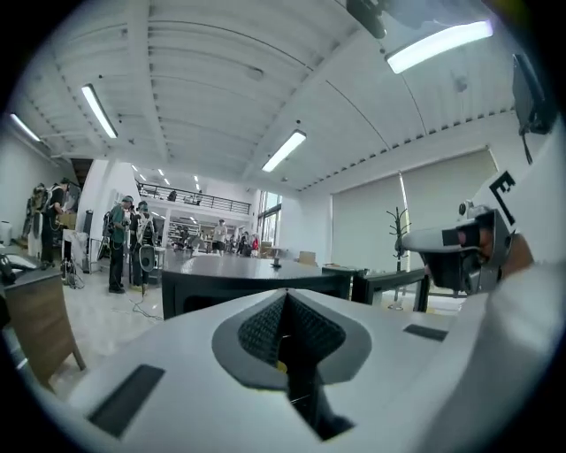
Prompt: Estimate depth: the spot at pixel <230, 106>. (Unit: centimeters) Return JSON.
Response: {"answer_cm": 138}

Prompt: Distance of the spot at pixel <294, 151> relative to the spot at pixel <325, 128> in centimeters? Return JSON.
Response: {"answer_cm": 77}

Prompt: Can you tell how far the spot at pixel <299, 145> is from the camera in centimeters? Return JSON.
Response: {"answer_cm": 217}

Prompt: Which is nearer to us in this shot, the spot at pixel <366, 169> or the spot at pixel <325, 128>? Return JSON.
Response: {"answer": "spot at pixel <325, 128>"}

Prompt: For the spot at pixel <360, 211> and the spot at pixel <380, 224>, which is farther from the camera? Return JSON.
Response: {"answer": "spot at pixel <360, 211>"}

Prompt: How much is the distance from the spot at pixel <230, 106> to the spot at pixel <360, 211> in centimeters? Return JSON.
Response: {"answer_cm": 303}

